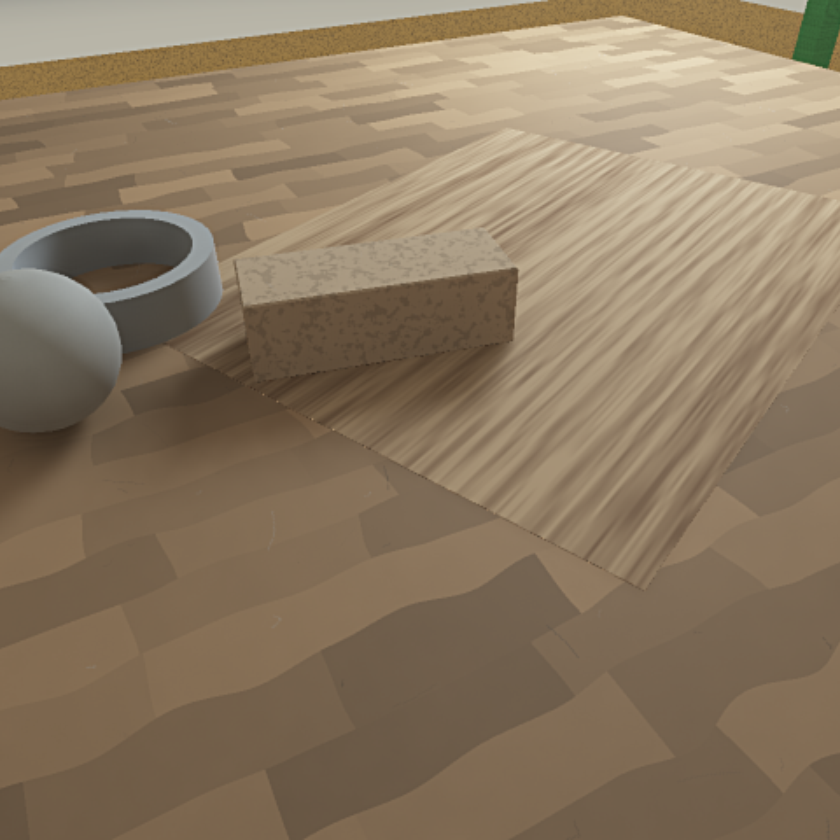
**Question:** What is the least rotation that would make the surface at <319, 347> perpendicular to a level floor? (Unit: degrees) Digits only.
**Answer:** 0

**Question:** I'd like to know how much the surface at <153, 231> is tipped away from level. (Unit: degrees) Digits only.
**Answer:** 90

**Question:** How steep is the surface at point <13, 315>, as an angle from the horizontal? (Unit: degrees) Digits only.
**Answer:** 36

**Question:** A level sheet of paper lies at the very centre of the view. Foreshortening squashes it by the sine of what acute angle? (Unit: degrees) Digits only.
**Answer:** 38

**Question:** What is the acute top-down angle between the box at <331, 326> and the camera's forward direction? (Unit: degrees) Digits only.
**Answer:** 75

